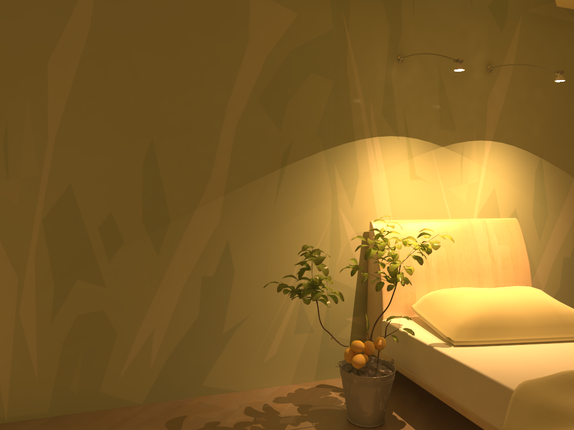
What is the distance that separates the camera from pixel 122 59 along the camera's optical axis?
7.50 feet

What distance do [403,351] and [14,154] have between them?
2.00m

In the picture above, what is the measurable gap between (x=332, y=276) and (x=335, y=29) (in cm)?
132

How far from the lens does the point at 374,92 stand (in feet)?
8.97

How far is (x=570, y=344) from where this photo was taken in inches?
89.3

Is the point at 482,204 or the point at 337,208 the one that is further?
the point at 482,204

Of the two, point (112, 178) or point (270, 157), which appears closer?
point (112, 178)

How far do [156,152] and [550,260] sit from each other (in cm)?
258

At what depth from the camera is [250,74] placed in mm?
2494

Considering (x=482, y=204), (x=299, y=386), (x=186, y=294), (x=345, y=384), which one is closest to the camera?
(x=345, y=384)

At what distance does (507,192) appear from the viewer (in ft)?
10.2

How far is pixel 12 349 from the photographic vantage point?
222 cm

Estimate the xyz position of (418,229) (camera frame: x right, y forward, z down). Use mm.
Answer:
(740, 2799, 80)

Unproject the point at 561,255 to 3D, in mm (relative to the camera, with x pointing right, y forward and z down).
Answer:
(1817, 3292, 269)

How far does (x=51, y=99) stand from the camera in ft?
7.22

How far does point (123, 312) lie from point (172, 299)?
24cm

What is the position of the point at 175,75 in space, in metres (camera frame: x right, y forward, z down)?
(-0.53, 2.37, -0.66)

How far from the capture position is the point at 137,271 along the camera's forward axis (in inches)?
93.8

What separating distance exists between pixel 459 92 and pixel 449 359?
1.61 meters

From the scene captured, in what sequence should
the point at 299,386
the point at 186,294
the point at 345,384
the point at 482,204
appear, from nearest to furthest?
1. the point at 345,384
2. the point at 186,294
3. the point at 299,386
4. the point at 482,204

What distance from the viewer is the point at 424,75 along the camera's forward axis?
2833 millimetres

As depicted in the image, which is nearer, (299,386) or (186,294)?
(186,294)

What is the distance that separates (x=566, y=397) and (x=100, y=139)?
82.9 inches
